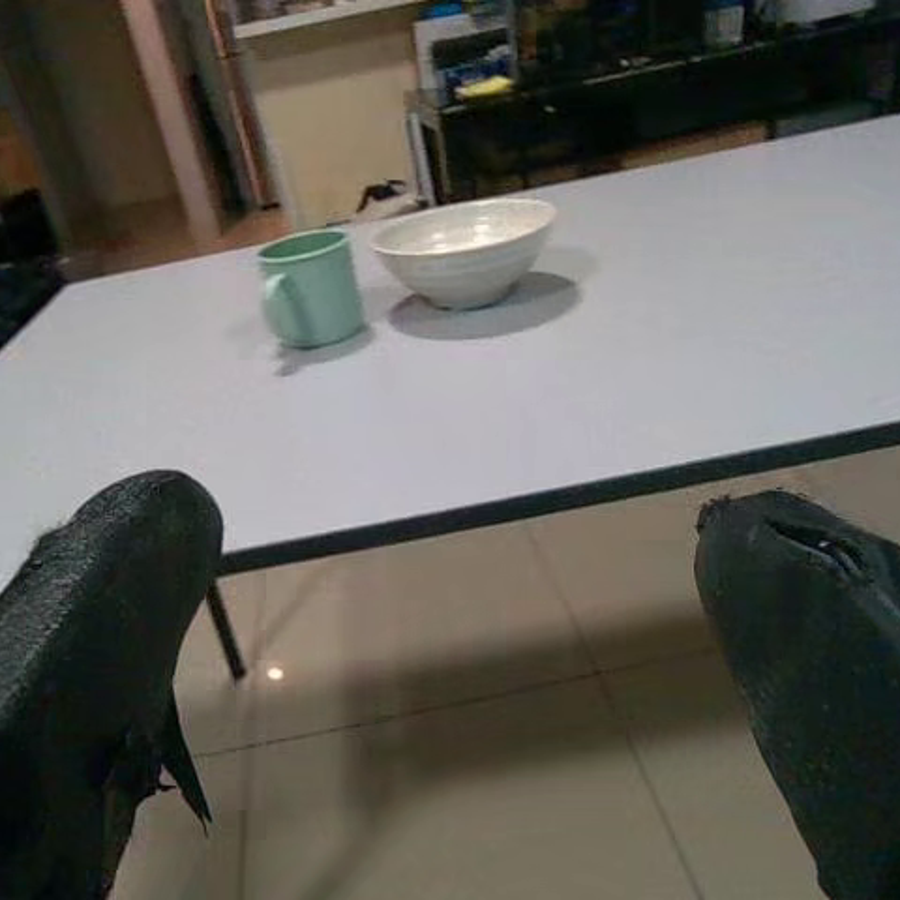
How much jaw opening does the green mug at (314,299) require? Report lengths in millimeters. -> 73 mm wide.
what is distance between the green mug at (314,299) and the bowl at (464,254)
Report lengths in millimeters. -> ~117 mm
